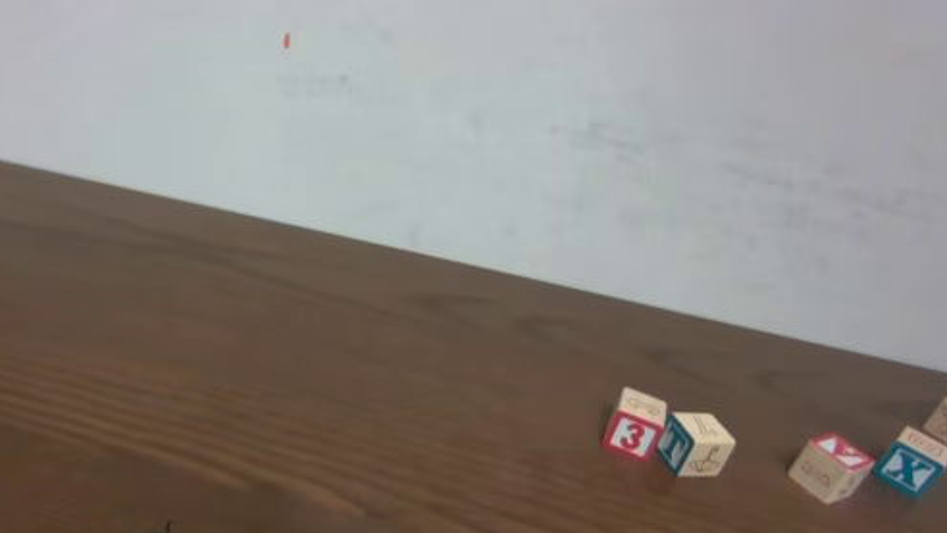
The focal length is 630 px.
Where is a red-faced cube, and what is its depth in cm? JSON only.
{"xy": [639, 414], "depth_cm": 39.1}
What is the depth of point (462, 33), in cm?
51.6
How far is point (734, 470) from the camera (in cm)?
40.9
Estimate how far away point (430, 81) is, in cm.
53.8
